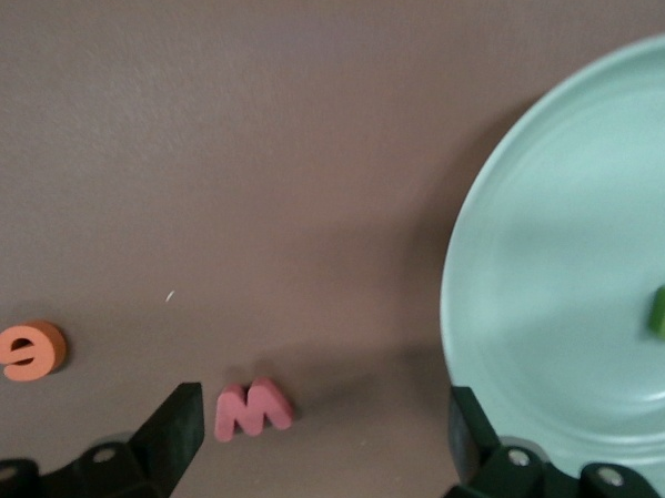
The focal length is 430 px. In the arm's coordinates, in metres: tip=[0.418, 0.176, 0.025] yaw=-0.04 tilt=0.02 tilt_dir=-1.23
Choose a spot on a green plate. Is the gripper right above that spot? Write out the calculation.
Green plate: pixel (555, 194)
Where the gripper would land: (333, 360)
Gap right in the image ≈ 0.095 m
Gap up in the image ≈ 0.075 m
Image right, in the arm's axes = (cos(yaw), sin(yaw)) = (cos(-0.04), sin(-0.04)) = (0.999, -0.040)
Image up, in the arm's axes = (-sin(yaw), cos(yaw)) = (0.040, 0.999)
Move = gap right × image right + gap up × image up = 0.095 × (0.999, -0.040) + 0.075 × (0.040, 0.999) = (0.098, 0.071) m
New position = tip + move = (0.418, 0.176) + (0.098, 0.071) = (0.516, 0.247) m
Distance to move = √(0.098² + 0.071²) = 0.121 m
Lined up (within 0.02 m)? 0.121 ≥ 0.02, so no
